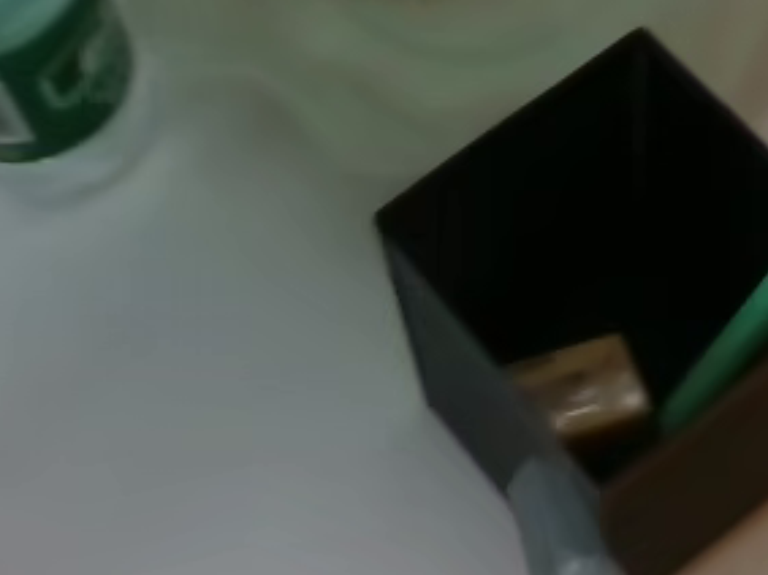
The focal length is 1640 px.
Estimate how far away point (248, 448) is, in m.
0.430
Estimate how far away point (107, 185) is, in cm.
47.9
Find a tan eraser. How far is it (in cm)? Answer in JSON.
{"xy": [582, 391], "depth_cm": 40.5}
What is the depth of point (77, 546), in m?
0.424
